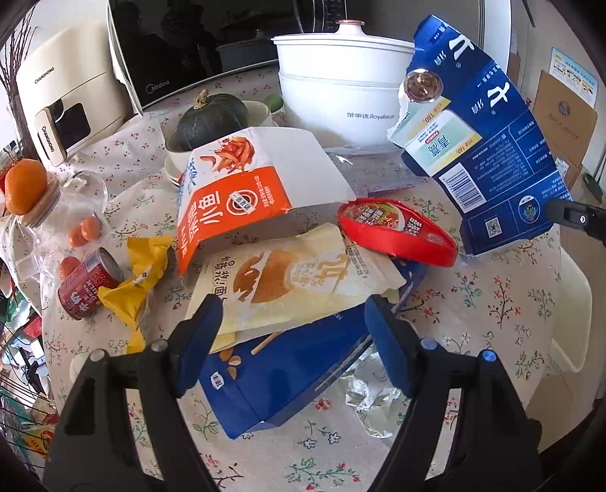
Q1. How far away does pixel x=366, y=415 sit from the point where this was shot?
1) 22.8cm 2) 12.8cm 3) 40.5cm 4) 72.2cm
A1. 2

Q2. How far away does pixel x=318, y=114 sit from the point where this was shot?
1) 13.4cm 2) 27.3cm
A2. 2

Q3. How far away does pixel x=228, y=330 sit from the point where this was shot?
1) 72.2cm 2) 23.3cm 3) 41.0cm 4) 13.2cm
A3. 4

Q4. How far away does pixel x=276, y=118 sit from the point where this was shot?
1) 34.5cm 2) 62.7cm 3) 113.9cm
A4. 1

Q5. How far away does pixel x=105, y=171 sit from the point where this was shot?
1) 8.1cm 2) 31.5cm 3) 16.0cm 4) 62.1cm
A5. 2

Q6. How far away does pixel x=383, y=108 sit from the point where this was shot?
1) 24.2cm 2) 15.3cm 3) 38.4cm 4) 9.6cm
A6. 1

